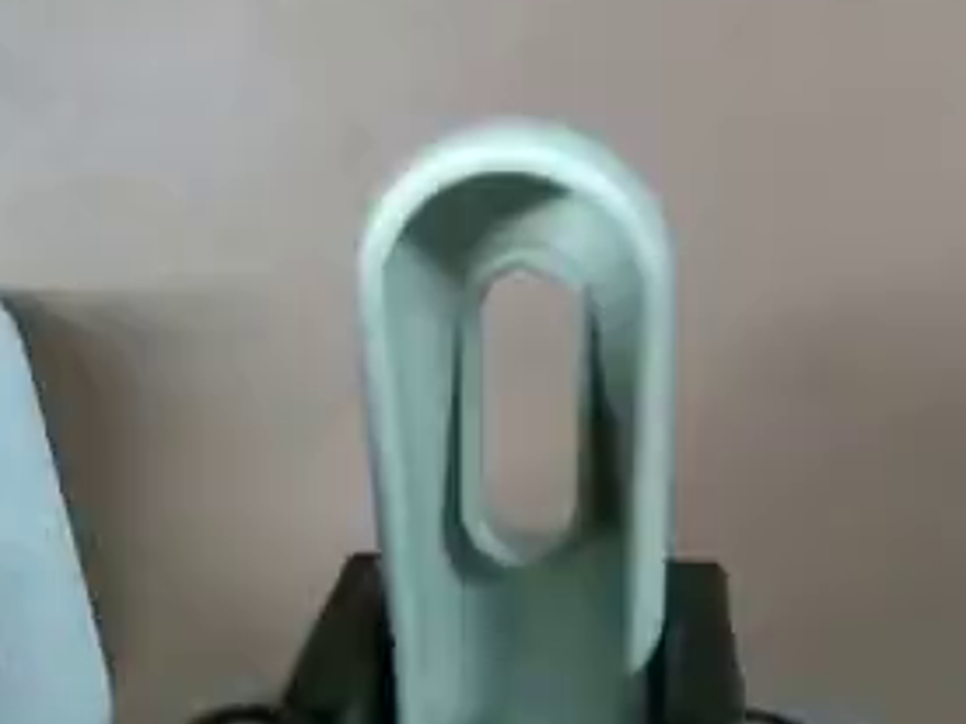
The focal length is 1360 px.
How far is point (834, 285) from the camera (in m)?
0.41
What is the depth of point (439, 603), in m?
0.14
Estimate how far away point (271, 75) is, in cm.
40.2
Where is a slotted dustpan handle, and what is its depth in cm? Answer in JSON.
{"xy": [523, 645], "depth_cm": 14.6}
